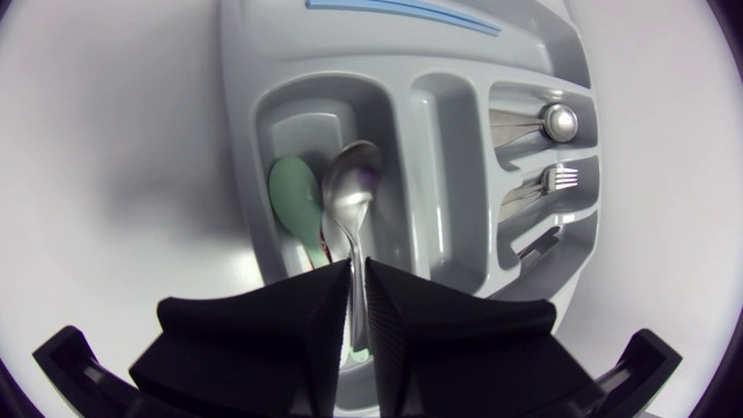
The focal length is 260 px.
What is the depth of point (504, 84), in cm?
13.4
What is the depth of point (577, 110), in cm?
21.8
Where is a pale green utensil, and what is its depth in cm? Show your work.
Pixel: (293, 181)
Endpoints: (287, 156), (305, 250)
Apparent span = √((305 - 287)² + (250 - 156)²) = 96 px
Physical span ≈ 4.5 cm
Depth = focal length · physical span / apparent span = 260 · 4.5 / 96 = 12.2 cm
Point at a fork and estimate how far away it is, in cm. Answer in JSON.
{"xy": [558, 179], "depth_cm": 23.5}
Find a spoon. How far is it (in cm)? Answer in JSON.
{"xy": [352, 175], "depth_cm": 11.4}
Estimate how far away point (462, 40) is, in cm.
17.1
